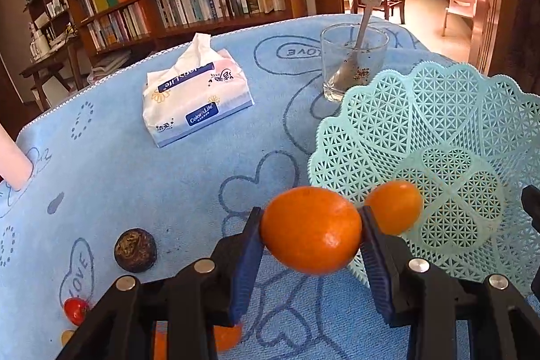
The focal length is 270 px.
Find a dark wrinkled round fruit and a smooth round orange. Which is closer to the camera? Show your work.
Dark wrinkled round fruit: at (135, 250), depth: about 17.7 cm
Smooth round orange: at (310, 228), depth: about 9.5 cm
Comparison: 9.5 < 17.7
Closer: smooth round orange
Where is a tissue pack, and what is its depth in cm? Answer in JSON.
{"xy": [189, 95], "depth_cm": 27.5}
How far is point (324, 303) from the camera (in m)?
0.161
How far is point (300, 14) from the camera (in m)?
1.149
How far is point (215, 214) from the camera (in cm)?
21.7
